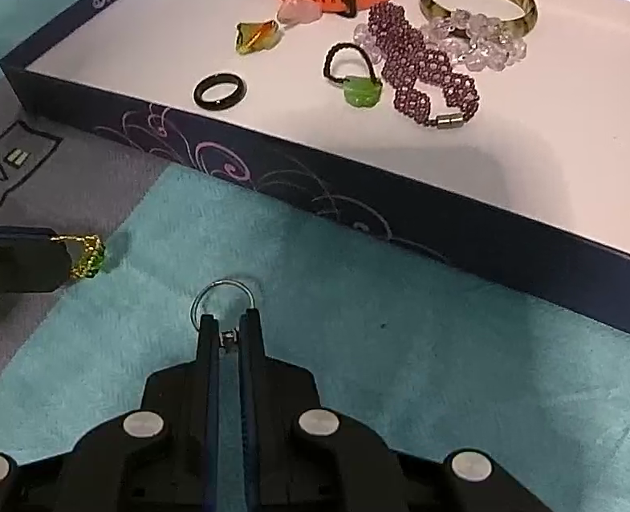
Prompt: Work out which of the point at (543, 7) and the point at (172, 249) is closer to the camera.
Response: the point at (172, 249)

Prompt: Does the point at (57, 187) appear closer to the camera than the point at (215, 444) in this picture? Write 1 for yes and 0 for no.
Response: 0

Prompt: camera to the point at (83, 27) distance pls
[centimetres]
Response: 22.7 cm

